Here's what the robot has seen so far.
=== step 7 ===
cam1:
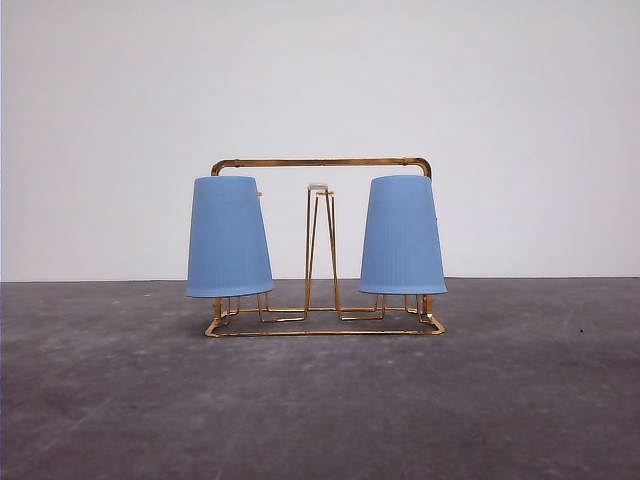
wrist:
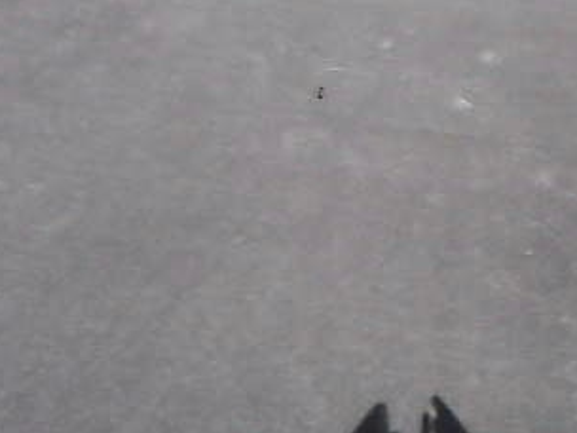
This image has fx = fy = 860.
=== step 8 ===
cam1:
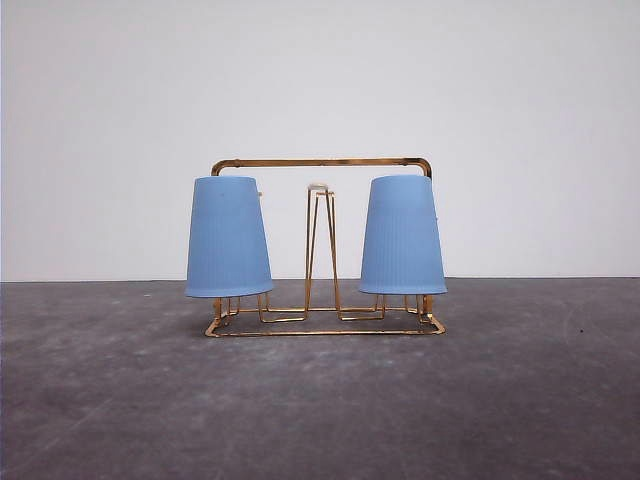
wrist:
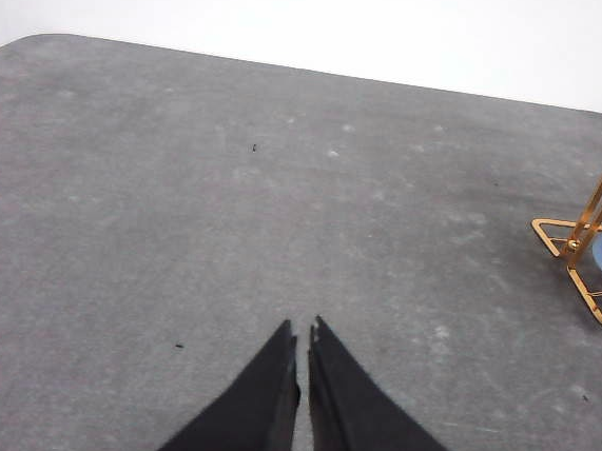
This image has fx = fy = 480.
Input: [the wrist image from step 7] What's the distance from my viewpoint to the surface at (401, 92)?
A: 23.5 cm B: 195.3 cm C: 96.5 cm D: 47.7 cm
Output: D: 47.7 cm
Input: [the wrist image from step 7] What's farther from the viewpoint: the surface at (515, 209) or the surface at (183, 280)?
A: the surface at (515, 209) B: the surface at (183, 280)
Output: A: the surface at (515, 209)
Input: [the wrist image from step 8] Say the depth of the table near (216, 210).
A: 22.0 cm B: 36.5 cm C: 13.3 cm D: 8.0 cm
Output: B: 36.5 cm
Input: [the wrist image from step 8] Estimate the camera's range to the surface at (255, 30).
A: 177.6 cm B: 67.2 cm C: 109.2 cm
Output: B: 67.2 cm
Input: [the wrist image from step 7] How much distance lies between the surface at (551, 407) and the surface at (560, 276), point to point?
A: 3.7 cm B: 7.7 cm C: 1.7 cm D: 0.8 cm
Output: B: 7.7 cm
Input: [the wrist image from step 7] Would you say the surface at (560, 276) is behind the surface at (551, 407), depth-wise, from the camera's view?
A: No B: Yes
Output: B: Yes
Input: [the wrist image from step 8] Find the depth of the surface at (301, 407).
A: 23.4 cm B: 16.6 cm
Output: A: 23.4 cm
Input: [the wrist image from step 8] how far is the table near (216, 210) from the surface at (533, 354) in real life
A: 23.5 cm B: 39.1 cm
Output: A: 23.5 cm
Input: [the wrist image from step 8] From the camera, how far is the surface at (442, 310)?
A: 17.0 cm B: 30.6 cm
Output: B: 30.6 cm
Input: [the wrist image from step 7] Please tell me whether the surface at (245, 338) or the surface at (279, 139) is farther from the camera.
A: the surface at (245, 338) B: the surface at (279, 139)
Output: B: the surface at (279, 139)
